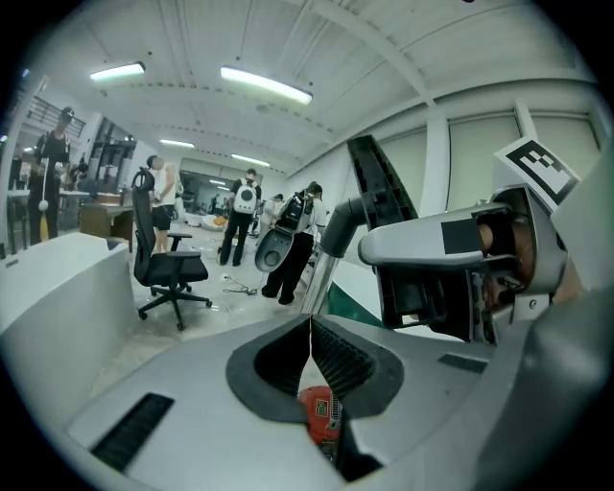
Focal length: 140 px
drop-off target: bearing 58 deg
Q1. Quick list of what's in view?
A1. A gripper with black jaws, a red object by the jaws, a black office chair, several people, a second grey device with a printed marker, and ceiling lights.

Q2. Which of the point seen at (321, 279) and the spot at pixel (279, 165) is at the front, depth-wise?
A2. point seen at (321, 279)

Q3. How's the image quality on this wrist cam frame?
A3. It's a bright fisheye view with dark rounded corners, and the background people look a bit soft.

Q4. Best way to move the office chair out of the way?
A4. Push it gently by the backrest so it rolls on its casters, and keep it clear of the cable on the floor.

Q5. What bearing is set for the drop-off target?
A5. 58 deg

